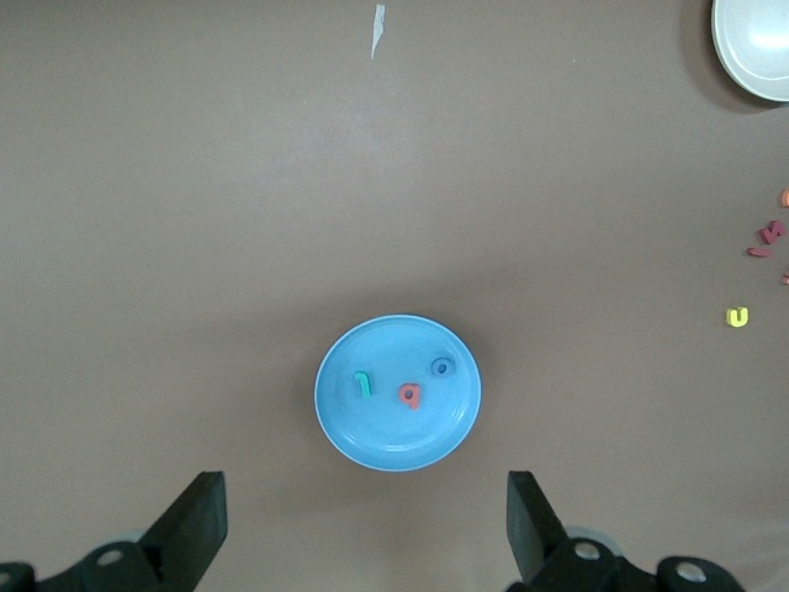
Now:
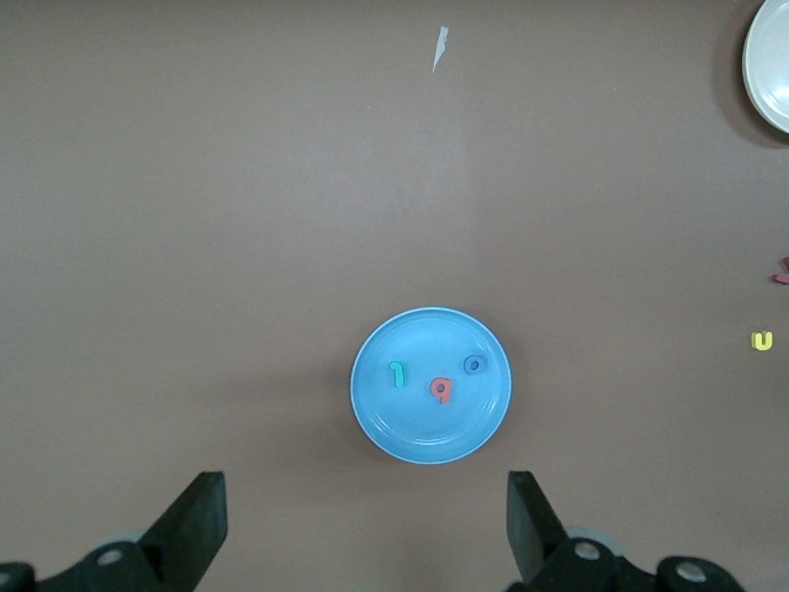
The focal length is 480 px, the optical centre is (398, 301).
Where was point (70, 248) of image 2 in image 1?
[0, 283]
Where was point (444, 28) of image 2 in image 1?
[380, 7]
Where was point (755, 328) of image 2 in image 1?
[730, 305]
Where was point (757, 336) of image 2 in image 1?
[732, 312]
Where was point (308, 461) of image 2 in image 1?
[281, 477]
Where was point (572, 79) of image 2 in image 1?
[526, 54]
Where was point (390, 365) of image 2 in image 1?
[354, 376]
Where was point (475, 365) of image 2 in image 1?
[443, 368]
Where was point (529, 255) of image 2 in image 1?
[492, 250]
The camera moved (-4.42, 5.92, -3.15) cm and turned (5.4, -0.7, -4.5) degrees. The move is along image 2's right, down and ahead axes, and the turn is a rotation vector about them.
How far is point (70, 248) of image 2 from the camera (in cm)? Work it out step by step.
In image 1: (0, 283)
Lens distortion: small
Without the rotation = (0, 283) rotated by (-5.4, 0.7, 4.5) degrees = (11, 298)
Parallax in x = 11 − 70 = -59 px
Pixels from centre = 11 − 398 = -387 px
Depth = (focal length × move right − pixels from centre × move ahead) ÷ parallax = (480 × (-4.42) − (-387) × (-3.15)) ÷ (-59) = (-2121.6 − 1219.05) ÷ (-59) = -3340.65 ÷ (-59) = 56.6 cm
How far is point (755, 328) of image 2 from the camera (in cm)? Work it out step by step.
In image 1: (730, 305)
Lens distortion: small
Without the rotation = (730, 305) rotated by (-5.4, 0.7, 4.5) degrees = (738, 377)
Parallax in y = 377 − 328 = 49 px
Pixels from centre = 377 − 301 = 76 px
Depth = (focal length × move down − pixels from centre × move ahead) ÷ parallax = (480 × 5.92 − 76 × (-3.15)) ÷ 49 = (2841.6 − (-239.4)) ÷ 49 = 3081 ÷ 49 = 62.9 cm
